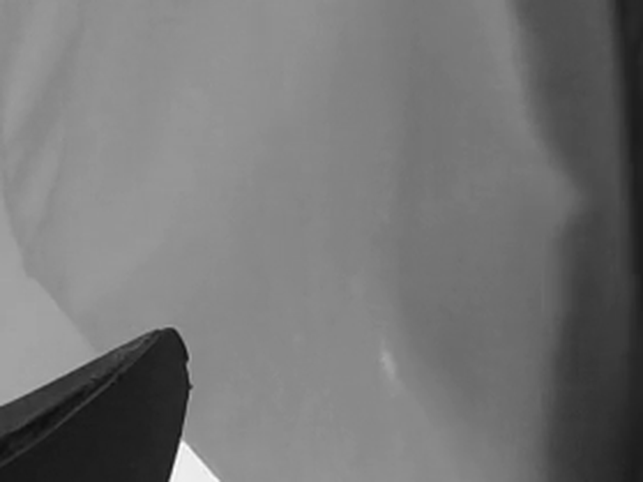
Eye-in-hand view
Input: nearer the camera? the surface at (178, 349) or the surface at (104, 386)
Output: the surface at (104, 386)
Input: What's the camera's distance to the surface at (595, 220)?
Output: around 12.3 cm
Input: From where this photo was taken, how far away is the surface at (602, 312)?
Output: around 12.6 cm
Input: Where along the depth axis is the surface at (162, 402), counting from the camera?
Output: around 14.5 cm
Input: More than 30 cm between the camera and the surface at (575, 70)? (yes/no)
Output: no
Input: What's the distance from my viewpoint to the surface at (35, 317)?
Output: around 64.1 cm
